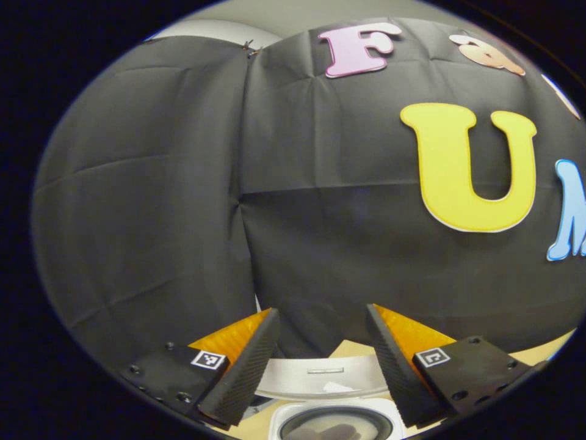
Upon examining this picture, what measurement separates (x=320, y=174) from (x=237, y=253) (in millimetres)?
385

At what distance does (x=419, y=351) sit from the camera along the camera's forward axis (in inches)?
2.39

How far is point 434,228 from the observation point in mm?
337

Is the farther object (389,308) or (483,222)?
(389,308)

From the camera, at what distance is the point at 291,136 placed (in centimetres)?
50.0

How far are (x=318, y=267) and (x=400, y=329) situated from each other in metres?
0.45

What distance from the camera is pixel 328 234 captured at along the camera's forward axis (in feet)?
1.61

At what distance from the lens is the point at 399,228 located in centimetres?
38.5

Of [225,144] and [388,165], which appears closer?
[388,165]

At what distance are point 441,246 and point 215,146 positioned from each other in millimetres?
693

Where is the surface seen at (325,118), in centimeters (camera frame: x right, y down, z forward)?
(7.4, -29.8, 43.5)

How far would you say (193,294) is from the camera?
1.646 ft

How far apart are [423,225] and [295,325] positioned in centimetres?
60.8

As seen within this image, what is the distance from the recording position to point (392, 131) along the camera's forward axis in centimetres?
34.9

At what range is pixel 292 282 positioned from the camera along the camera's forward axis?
597 millimetres

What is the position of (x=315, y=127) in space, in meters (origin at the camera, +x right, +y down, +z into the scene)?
(0.051, -0.274, 0.455)
